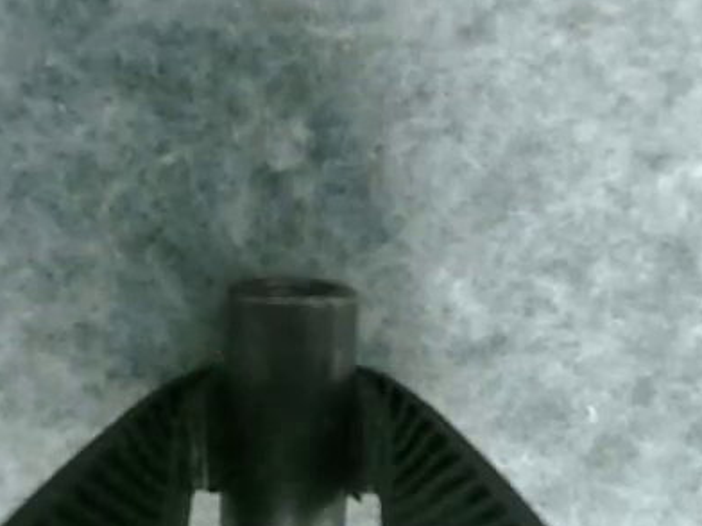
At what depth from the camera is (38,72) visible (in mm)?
120

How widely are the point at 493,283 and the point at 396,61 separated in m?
0.039

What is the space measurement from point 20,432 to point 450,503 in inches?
2.66

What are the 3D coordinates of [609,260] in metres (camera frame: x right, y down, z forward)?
(0.042, 0.000, 0.133)

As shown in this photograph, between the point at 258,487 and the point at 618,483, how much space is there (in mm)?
61

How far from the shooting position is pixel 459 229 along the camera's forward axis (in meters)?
0.129

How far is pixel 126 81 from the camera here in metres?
0.121

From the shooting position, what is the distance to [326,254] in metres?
0.127

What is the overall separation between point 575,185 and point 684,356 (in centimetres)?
3.4

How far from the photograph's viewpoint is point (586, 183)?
13.2 centimetres

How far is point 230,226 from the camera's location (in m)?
0.125

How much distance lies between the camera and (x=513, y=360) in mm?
132

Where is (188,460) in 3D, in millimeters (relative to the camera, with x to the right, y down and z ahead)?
(-21, 26, 107)

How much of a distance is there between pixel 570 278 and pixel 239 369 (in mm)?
56

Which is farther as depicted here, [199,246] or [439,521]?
[199,246]

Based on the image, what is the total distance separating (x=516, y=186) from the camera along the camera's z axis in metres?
0.130

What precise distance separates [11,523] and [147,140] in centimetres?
5.9

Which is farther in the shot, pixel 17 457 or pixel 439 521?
pixel 17 457

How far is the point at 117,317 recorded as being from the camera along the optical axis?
124 millimetres

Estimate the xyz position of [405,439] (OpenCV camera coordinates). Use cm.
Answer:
(0.7, 2.3, 10.7)

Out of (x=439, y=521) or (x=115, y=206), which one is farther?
(x=115, y=206)
